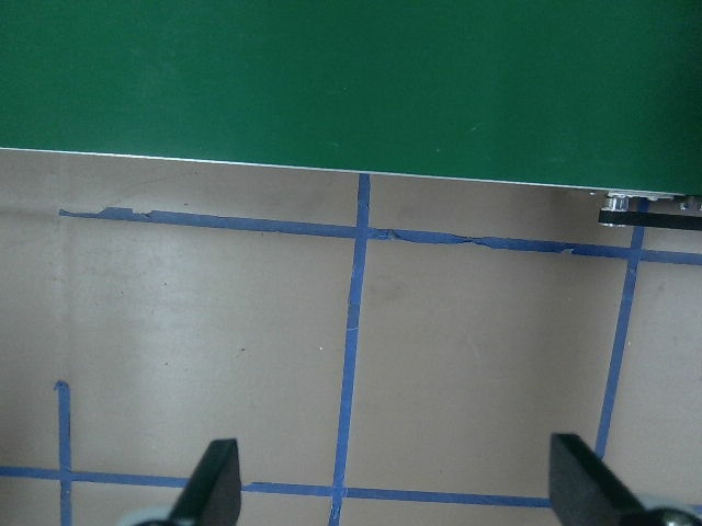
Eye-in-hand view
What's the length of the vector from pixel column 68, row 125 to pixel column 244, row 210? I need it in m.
about 0.140 m
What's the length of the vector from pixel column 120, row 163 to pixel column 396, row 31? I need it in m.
about 0.244 m
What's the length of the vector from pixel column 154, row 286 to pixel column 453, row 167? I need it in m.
about 0.268 m
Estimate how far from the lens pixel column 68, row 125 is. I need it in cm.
about 34.1 cm
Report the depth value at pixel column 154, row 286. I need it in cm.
about 43.6 cm
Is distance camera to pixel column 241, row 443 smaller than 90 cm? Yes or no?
yes
